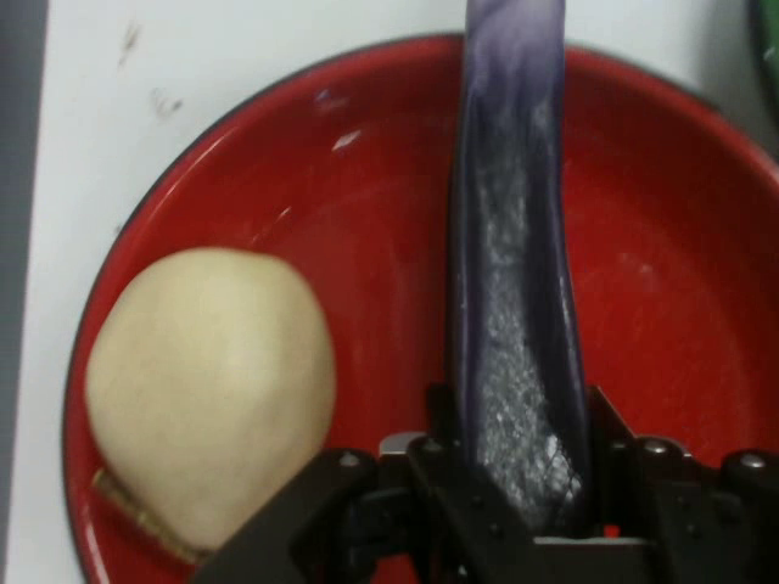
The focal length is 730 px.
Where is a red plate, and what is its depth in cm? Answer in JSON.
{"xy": [681, 243], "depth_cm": 24.0}
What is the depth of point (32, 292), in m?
0.291
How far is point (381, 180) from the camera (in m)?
0.268
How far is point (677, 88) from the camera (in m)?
0.223
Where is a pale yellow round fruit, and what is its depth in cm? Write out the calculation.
Pixel: (206, 389)
Edge pixels: (98, 489), (309, 285)
Size in the image = sqrt((309 - 98)^2 + (489 - 285)^2) = 293 px
True size: about 8.4 cm
Distance = focal length * true size / size in the image = 730 * 8.4 / 293 = 20.9 cm
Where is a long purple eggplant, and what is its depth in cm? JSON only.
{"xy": [510, 318], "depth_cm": 17.4}
